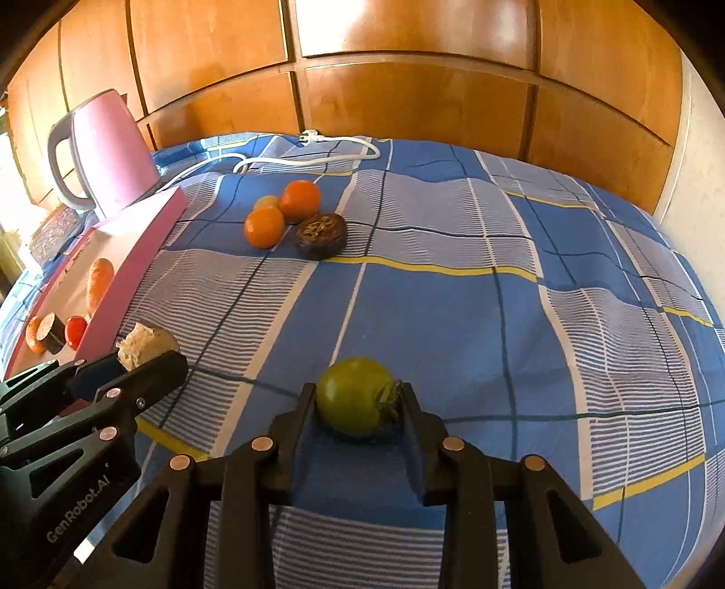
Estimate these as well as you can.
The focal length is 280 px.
> From this vantage point, how far off is the point at 179,123? [millimetres] No need to be exact. Spell it out.
three hundred eighty-six millimetres
> From this vantage point, how far off is the point at 174,429? [millimetres] No need to be exact. Spell it out.
one hundred twelve millimetres
> From this vantage point, how far off is the point at 446,119? [millimetres] No need to be exact. Spell it out.
three hundred forty-six millimetres
> From this vantage point, how far off is the point at 191,127? [millimetres] No need to be exact. Spell it out.
three hundred ninety-eight millimetres
> From this vantage point, how far off is the point at 205,230? [millimetres] No need to be exact. Spell it out.
two hundred forty millimetres
